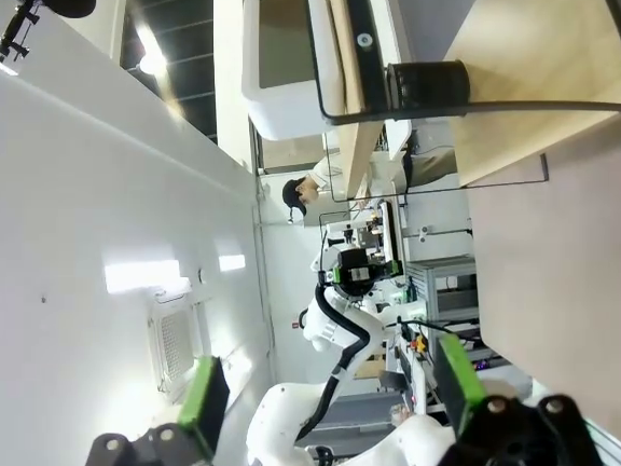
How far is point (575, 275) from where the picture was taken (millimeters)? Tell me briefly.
In this image, the depth of point (575, 275) is roughly 494 millimeters.
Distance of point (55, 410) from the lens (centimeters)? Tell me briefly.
Measured from the camera, point (55, 410) is 148.4 centimeters away.
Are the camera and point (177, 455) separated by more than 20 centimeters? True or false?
False
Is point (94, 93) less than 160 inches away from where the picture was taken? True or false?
True
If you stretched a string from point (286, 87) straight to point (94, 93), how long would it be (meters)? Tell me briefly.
Straight-line distance, point (286, 87) to point (94, 93): 2.401 meters.
